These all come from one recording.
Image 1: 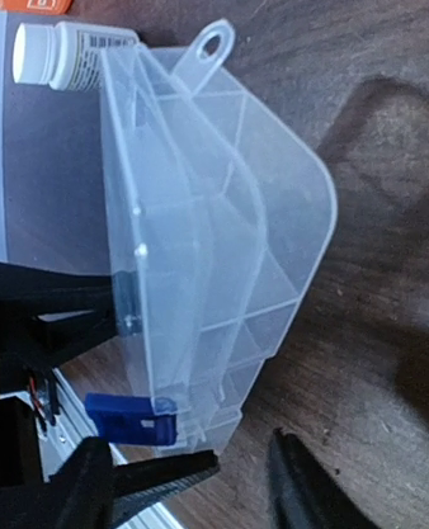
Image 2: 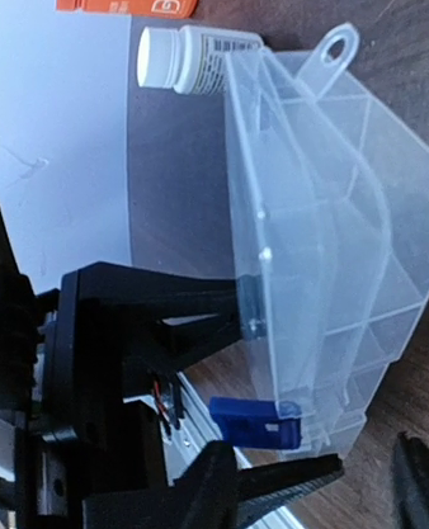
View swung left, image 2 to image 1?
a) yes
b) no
b

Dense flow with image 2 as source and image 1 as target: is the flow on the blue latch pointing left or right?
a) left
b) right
a

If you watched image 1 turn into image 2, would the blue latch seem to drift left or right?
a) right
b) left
a

